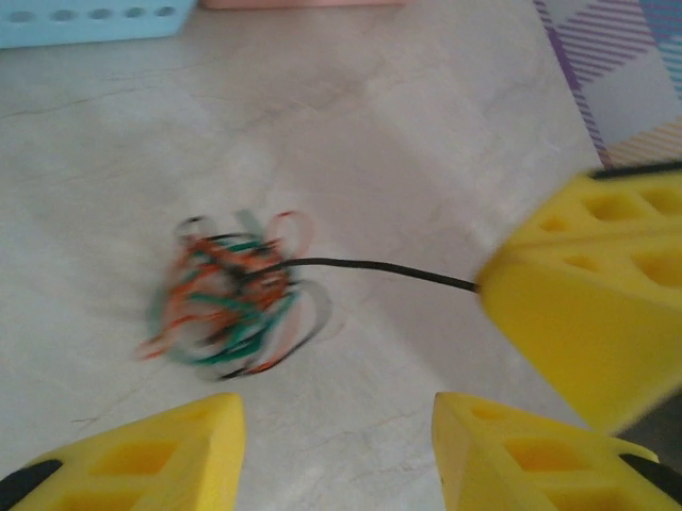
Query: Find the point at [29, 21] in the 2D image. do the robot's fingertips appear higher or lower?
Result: lower
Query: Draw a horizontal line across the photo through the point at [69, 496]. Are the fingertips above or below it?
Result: above
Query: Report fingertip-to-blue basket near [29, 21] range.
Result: 18.8 centimetres
